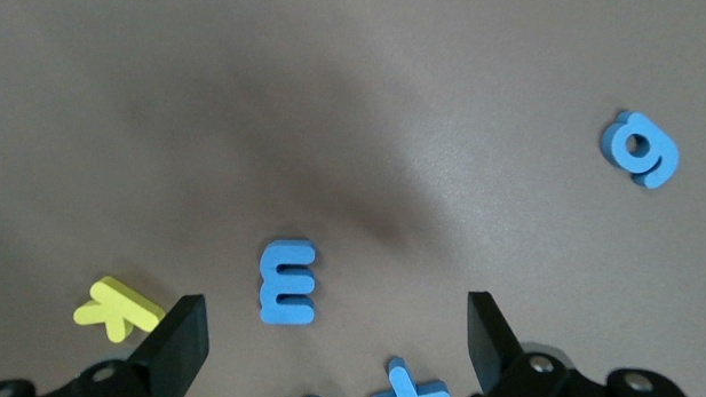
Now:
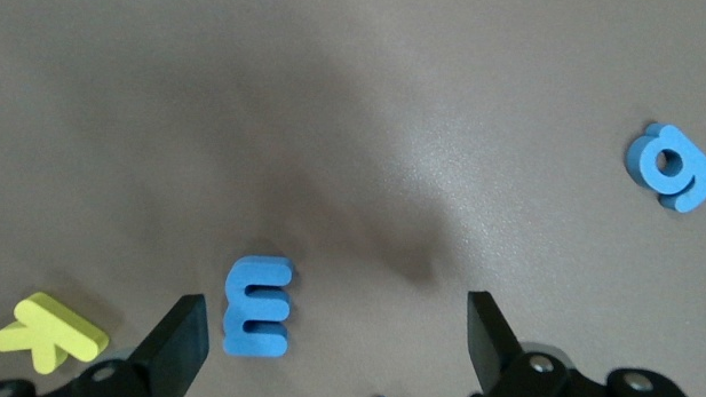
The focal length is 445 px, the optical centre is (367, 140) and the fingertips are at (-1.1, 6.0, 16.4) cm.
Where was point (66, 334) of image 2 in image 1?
[132, 310]
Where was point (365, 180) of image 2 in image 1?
[373, 172]
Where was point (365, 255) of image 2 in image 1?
[376, 237]
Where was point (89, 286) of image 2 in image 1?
[148, 269]
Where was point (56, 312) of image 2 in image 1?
[123, 292]
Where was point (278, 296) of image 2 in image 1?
[305, 273]
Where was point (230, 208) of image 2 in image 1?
[258, 197]
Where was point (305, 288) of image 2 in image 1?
[327, 266]
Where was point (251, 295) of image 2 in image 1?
[282, 273]
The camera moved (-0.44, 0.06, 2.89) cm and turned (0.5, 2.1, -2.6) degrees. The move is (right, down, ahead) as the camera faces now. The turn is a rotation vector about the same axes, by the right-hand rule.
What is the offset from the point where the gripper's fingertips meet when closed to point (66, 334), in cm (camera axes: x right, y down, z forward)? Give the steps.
Match in image 1: (132, 310)
Lens distortion: small
Corrected for the turn = (132, 310) rotated by (-0.5, -2.1, 2.6) degrees = (102, 307)
Shift in x = 102 - 66 = 36 px
Pixels from centre = 102 - 367 = -265 px
Depth = (focal length * move right - pixels from centre * move ahead) / shift = (445 * (-0.44) - (-265) * 2.89) / 36 = (-195.8 - (-765.85)) / 36 = 570.05 / 36 = 15.8 cm
Right of the camera: about -10.8 cm
Down from the camera: about 7.0 cm
Offset = (right, down, depth) - fingertips = (-10.8, 7.0, 15.8) - (-1.1, 6.0, 16.4) = (-9.7, 1.0, -0.6) cm
Between the fingers? no
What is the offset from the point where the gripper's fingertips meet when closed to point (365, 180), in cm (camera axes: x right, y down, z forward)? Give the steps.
Match in image 1: (373, 172)
Lens distortion: small
Corrected for the turn = (373, 172) rotated by (-0.5, -2.1, 2.6) degrees = (355, 176)
Shift in x = 355 - 365 = -10 px
Pixels from centre = 355 - 367 = -12 px
Depth = (focal length * move right - pixels from centre * move ahead) / shift = (445 * (-0.44) - (-12) * 2.89) / (-10) = (-195.8 - (-34.68)) / (-10) = -161.12 / (-10) = 16.1 cm
Right of the camera = (x - centre x) * depth / focal length = (365 - 367) * 16.1 / 445 = -0.1 cm
Down from the camera = (y - centre y) * depth / focal length = (180 - 140) * 16.1 / 445 = 1.4 cm
Offset = (right, down, depth) - fingertips = (-0.1, 1.4, 16.1) - (-1.1, 6.0, 16.4) = (1.0, -4.6, -0.3) cm
Between the fingers? no
